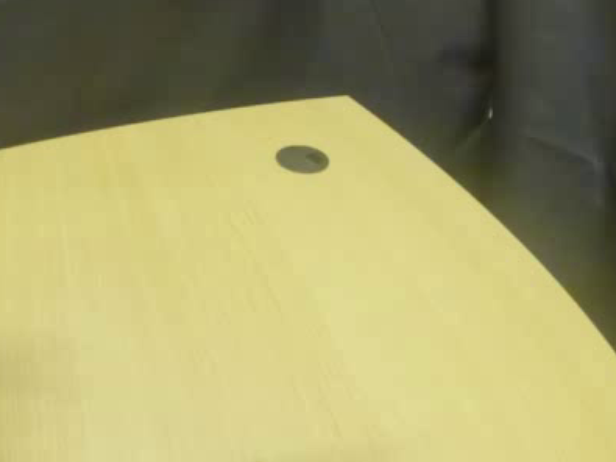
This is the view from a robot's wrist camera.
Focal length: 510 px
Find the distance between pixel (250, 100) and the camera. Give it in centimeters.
66.1 centimeters
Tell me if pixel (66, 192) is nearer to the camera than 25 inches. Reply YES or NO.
YES
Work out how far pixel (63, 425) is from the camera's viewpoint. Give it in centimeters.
25.1 centimeters
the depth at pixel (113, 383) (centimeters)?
28.5 centimeters
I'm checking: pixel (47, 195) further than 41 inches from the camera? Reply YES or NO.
NO
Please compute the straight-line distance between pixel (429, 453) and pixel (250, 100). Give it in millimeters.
541 millimeters
